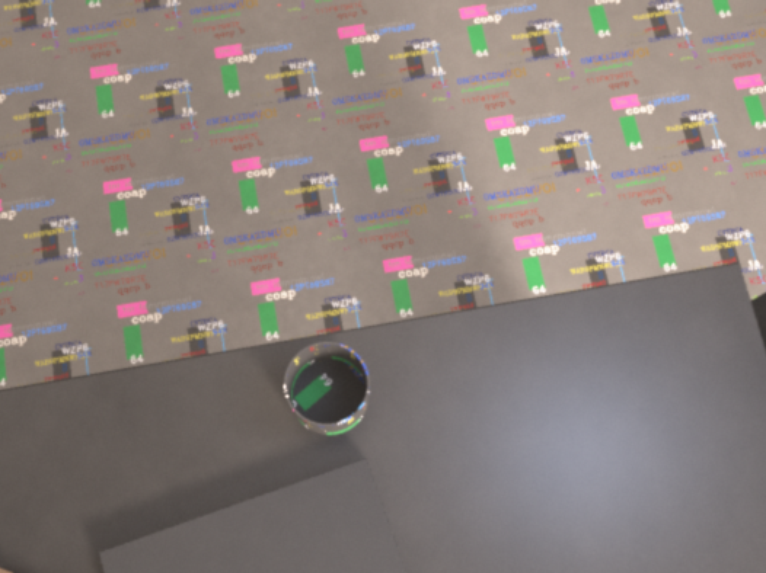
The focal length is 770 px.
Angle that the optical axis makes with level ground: 73°
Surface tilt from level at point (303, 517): 0°
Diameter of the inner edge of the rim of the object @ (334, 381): 54 millimeters
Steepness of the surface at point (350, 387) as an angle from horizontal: 0°
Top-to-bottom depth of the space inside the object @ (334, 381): 48 millimeters
